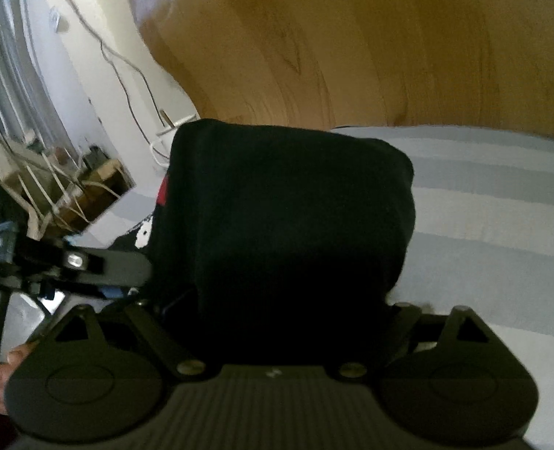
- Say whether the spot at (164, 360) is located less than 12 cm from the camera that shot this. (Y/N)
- Y
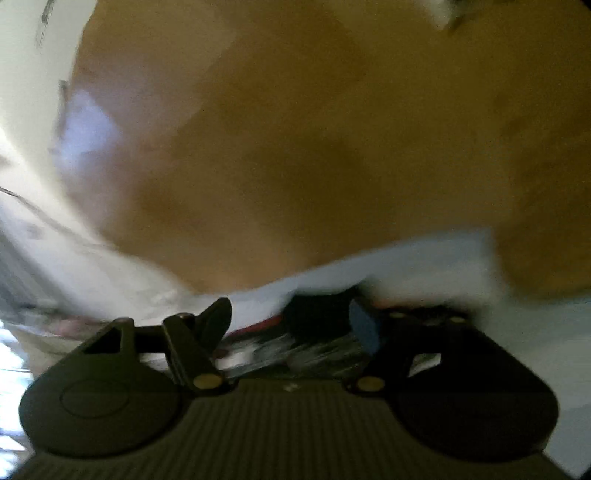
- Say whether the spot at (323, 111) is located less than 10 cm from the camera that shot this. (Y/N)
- N
